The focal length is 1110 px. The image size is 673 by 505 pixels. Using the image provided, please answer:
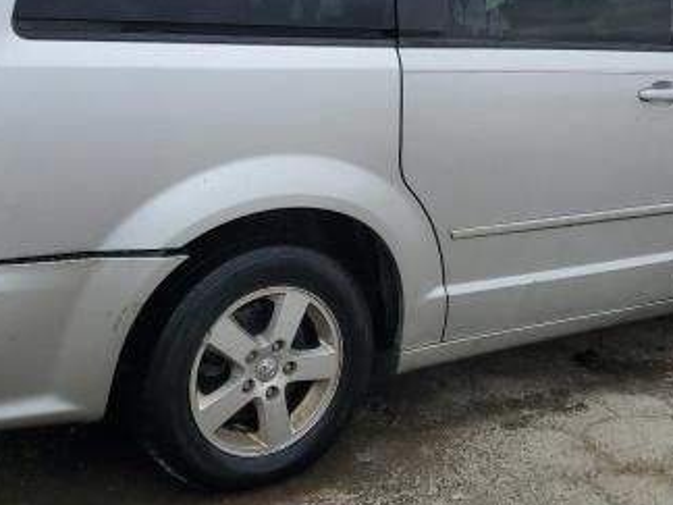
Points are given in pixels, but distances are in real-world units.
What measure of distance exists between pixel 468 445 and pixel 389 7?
1.34 metres

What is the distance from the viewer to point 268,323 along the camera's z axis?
293 cm

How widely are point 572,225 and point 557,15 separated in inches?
25.4

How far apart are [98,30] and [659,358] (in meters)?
2.52

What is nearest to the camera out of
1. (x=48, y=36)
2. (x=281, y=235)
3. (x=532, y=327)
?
(x=48, y=36)

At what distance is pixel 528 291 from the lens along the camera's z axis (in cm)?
340

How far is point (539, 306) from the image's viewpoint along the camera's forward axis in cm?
346

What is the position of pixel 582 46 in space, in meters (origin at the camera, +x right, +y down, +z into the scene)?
(0.75, -0.63, 3.36)

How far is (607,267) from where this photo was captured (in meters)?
3.57

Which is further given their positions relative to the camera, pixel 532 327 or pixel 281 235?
pixel 532 327

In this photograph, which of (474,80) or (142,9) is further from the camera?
(474,80)

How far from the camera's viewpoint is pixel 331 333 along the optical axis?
304 centimetres

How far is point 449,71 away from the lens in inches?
120

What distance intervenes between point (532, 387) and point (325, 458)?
2.95ft

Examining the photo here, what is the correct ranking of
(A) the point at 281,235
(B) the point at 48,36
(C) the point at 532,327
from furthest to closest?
(C) the point at 532,327 > (A) the point at 281,235 > (B) the point at 48,36

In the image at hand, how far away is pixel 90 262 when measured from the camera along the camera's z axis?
2572 millimetres

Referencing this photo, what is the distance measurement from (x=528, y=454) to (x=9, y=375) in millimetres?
1556

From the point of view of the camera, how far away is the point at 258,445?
3003 mm

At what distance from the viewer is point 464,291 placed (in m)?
3.25

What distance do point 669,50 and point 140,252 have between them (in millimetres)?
1940

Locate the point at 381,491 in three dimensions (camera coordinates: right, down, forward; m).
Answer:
(0.12, 0.66, 3.10)

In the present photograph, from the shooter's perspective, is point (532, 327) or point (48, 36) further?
point (532, 327)

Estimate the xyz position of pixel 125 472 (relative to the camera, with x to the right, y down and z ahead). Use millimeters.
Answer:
(-597, 623, 3180)
